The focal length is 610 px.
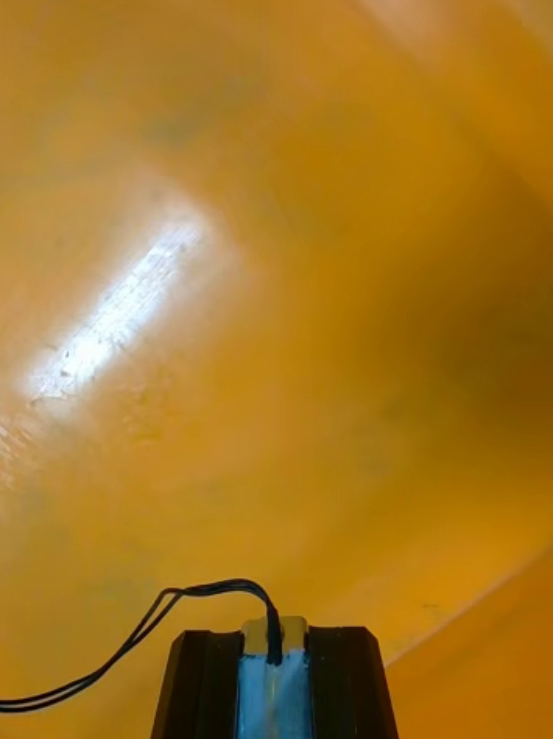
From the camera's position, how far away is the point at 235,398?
0.614ft

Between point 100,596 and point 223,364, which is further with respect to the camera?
point 100,596

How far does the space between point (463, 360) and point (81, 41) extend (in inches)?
5.33

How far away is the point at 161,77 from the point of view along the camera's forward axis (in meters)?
0.159

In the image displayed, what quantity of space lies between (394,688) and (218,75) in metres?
0.198

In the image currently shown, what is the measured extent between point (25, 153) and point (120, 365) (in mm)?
65

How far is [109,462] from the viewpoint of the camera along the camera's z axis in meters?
0.199

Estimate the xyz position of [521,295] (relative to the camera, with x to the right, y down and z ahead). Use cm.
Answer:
(6.8, -2.1, 16.9)

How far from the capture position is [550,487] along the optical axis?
18.6cm

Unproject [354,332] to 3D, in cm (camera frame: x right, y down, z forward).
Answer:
(2.2, -1.1, 17.7)

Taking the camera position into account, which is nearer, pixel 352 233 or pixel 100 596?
pixel 352 233

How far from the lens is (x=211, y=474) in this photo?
0.197 metres

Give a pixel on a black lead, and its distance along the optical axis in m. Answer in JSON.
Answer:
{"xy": [228, 585], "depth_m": 0.210}

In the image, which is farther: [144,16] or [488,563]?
[488,563]

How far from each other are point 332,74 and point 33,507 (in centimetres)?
16.4

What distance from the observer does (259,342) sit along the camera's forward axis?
18.1 centimetres

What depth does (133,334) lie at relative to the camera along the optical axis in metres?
0.183

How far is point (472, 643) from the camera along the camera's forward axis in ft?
0.633
